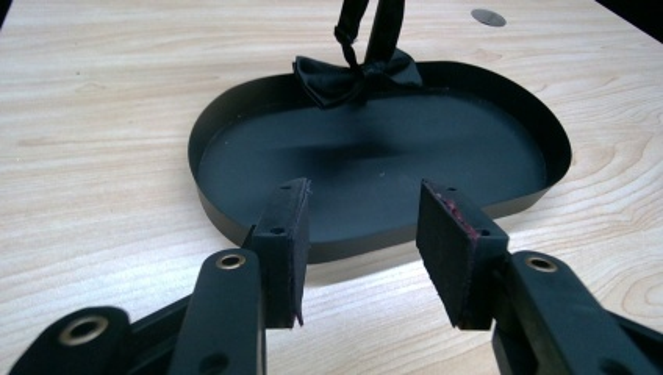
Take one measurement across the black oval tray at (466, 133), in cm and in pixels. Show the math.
Actual size ~ 29.3 cm
Edge pixels: (195, 178), (568, 144)
Size in the image = sqrt((568 - 195)**2 + (178 - 144)**2) = 375 px
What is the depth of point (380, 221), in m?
0.236
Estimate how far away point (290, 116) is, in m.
0.286
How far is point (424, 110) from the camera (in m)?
0.316
